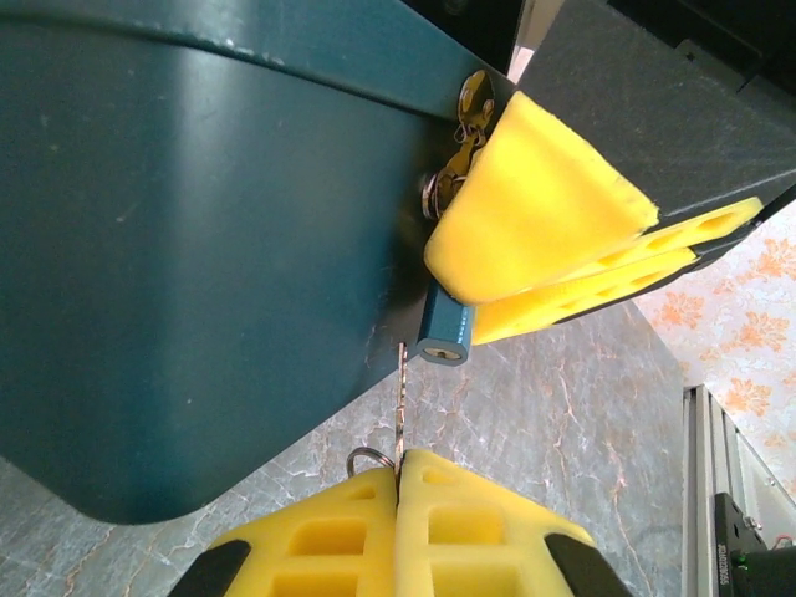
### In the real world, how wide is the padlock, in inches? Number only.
0.4

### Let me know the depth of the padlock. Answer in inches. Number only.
3.8

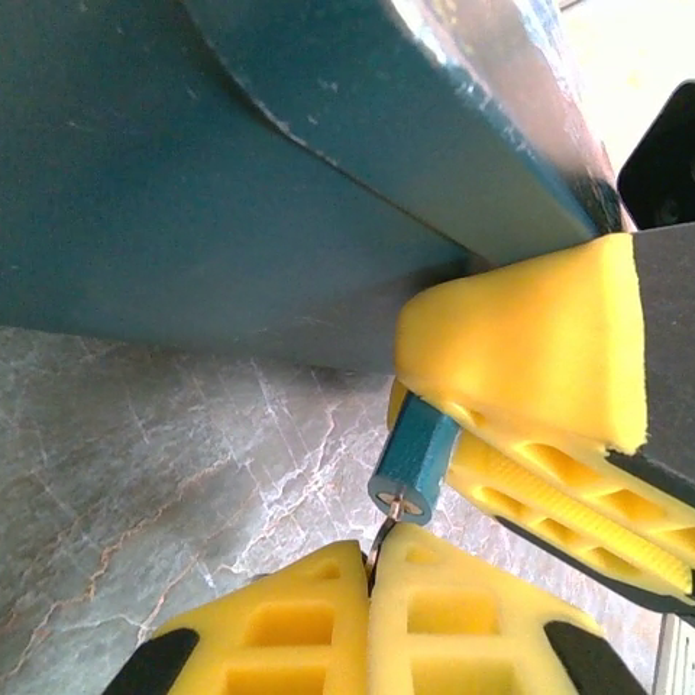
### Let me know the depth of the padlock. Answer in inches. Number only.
3.5

